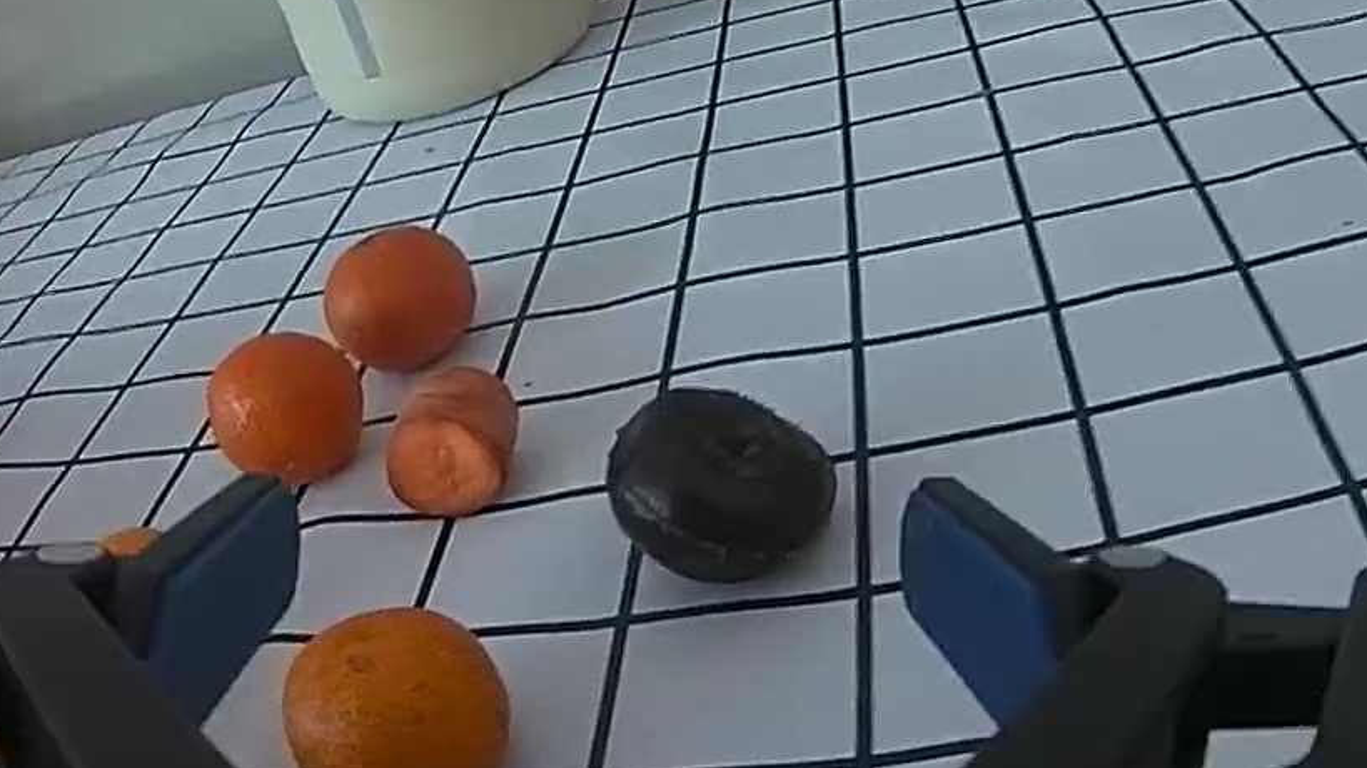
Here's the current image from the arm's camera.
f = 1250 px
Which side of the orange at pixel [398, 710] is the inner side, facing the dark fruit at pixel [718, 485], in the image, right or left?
right

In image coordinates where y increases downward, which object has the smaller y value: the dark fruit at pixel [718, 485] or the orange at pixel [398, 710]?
the dark fruit

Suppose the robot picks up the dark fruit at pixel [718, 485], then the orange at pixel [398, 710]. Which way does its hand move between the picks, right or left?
left

